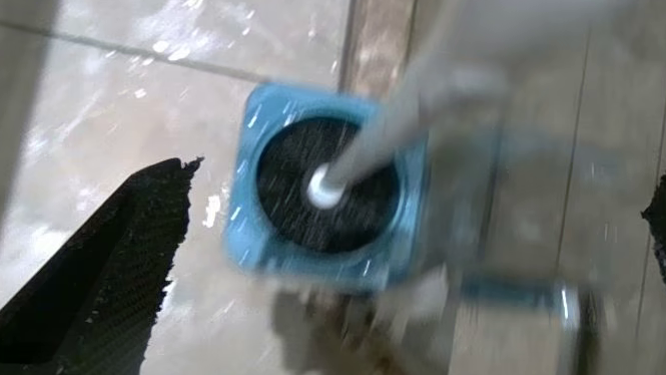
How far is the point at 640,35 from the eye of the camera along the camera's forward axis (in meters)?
0.558

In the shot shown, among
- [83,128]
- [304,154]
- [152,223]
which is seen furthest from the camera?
[83,128]

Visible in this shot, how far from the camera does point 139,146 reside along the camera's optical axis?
49.4 centimetres

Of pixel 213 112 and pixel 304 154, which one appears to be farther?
pixel 213 112

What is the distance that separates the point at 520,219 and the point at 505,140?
0.065 metres

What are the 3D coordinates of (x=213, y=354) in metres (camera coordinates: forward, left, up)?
(0.501, 0.093, -0.130)

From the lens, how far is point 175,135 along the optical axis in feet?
1.644

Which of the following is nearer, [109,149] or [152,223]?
[152,223]

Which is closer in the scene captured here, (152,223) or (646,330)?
(152,223)

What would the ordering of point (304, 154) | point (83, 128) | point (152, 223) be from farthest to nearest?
point (83, 128) > point (304, 154) > point (152, 223)

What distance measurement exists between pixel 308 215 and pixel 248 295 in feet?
0.630

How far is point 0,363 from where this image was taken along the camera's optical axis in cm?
7.3

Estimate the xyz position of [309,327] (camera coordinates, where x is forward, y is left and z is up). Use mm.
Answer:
(515, 18, -112)

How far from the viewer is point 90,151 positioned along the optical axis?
0.488 meters

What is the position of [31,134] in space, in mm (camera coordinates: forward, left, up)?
(482, 220, 38)

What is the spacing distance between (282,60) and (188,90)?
7.8cm

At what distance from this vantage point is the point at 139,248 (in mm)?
97

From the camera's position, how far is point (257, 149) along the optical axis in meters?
0.345

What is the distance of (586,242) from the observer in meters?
0.531

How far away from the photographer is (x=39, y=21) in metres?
0.489

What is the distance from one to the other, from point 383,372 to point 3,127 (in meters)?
0.330

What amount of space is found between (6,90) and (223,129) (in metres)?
0.158

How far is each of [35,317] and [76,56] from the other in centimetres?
45.3
